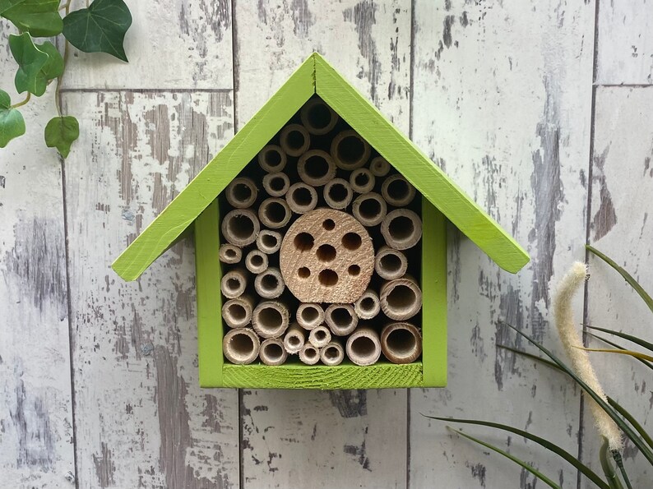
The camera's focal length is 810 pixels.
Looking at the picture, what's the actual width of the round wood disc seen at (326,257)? About 4.5 centimetres.
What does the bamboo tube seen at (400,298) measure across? About 2.2 centimetres.
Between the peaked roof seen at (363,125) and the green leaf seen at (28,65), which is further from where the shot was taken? The green leaf.
